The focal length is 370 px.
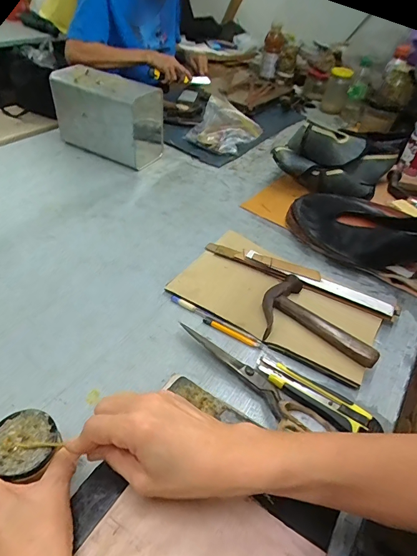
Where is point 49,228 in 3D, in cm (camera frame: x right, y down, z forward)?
(-27.8, -8.6, 64.2)

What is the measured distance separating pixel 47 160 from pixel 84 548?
0.756 metres

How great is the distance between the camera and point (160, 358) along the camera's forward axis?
478 millimetres

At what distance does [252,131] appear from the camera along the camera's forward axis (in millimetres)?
972

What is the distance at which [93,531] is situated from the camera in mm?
299

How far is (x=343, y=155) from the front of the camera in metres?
0.822

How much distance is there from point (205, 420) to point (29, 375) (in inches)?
9.80

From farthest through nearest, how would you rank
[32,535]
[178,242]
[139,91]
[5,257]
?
[139,91], [178,242], [5,257], [32,535]

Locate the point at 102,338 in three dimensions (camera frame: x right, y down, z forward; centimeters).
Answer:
(-14.2, 8.2, 49.3)

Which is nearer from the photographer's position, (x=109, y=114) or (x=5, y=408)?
(x=5, y=408)

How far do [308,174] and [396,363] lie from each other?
456 millimetres

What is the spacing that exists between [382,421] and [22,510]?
1.274ft

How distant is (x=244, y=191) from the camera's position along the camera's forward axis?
82.2cm

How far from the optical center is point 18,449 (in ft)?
1.041

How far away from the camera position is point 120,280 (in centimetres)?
57.4

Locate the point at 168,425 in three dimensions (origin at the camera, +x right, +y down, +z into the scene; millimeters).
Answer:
(-31, 113, 282)

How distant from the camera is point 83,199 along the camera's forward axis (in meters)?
0.727

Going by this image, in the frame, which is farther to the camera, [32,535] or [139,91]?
[139,91]

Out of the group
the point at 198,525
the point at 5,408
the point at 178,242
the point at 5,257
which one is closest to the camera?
the point at 198,525

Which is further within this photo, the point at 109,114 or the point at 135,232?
the point at 109,114

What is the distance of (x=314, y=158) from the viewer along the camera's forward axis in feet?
2.564

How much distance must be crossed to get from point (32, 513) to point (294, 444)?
0.203m

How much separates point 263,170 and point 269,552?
0.784 meters
